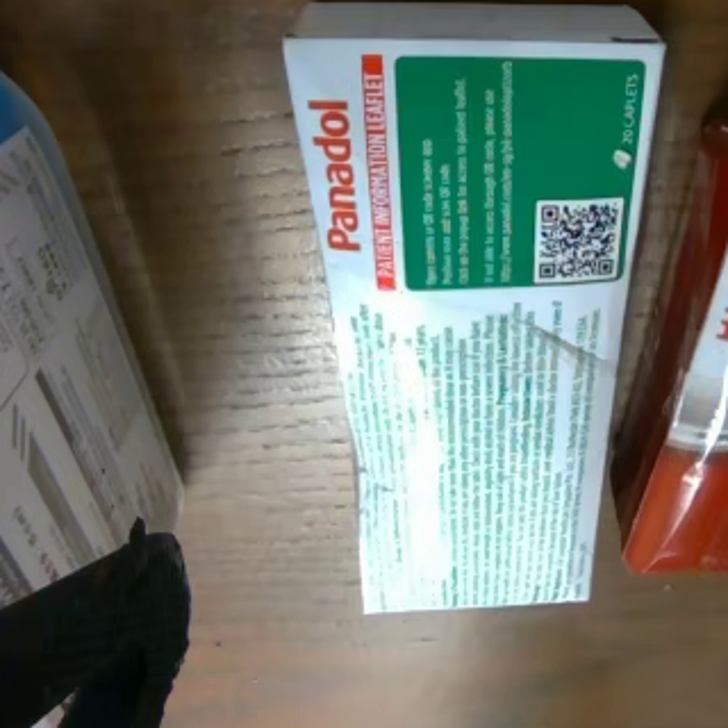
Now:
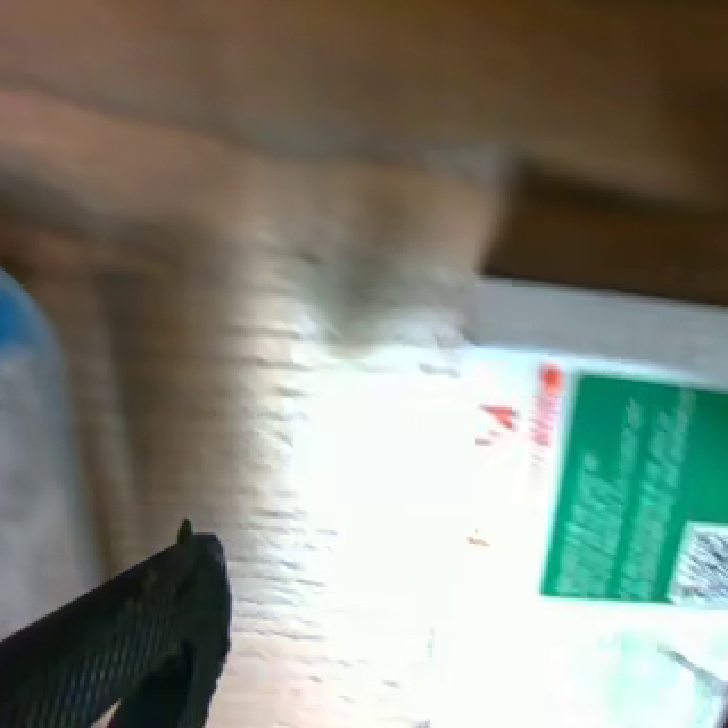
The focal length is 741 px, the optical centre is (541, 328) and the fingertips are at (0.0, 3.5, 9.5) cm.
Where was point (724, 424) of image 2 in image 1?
[549, 93]
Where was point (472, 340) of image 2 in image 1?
[291, 37]
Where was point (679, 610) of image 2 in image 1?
[542, 289]
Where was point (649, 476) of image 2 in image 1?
[488, 156]
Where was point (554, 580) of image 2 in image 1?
[421, 274]
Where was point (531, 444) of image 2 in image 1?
[366, 136]
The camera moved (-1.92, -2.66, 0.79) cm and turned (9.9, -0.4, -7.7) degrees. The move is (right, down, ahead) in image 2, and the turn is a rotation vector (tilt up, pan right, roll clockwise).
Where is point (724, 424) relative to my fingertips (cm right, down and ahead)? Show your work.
Match in image 1: (549, 93)
Lens distortion: small
Corrected for the turn = (549, 93) rotated by (-9.9, 0.4, 7.7) degrees = (576, 231)
Parallax in y = 231 − 424 = -193 px
Pixels from centre = 231 − 328 = -97 px
Depth = (focal length × move down − pixels from centre × move ahead) / parallax = (741 × (-2.66) − (-97) × 0.79) / (-193) = (-1971.06 − (-76.63)) / (-193) = -1894.43 / (-193) = 9.8 cm
Right of the camera = (x − centre x) × depth / focal length = (724 − 541) × 9.8 / 741 = 2.4 cm
Down from the camera = (y − centre y) × depth / focal length = (424 − 328) × 9.8 / 741 = 1.3 cm
Offset = (right, down, depth) − fingertips = (2.4, 1.3, 9.8) − (0.0, 3.5, 9.5) = (2.4, -2.2, 0.3) cm
Would the fingertips close on that exact spot? no
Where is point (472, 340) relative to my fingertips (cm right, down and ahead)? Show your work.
Match in image 1: (291, 37)
Lens distortion: small
Corrected for the turn = (291, 37) rotated by (-9.9, 0.4, 7.7) degrees = (341, 149)
Parallax in y = 149 − 340 = -191 px
Pixels from centre = 149 − 328 = -179 px
Depth = (focal length × move down − pixels from centre × move ahead) / parallax = (741 × (-2.66) − (-179) × 0.79) / (-191) = (-1971.06 − (-141.41)) / (-191) = -1829.65 / (-191) = 9.6 cm
Right of the camera = (x − centre x) × depth / focal length = (472 − 541) × 9.6 / 741 = -0.9 cm
Down from the camera = (y − centre y) × depth / focal length = (340 − 328) × 9.6 / 741 = 0.2 cm
Offset = (right, down, depth) − fingertips = (-0.9, 0.2, 9.6) − (0.0, 3.5, 9.5) = (-0.9, -3.3, 0.1) cm
Would the fingertips close on that exact spot? no
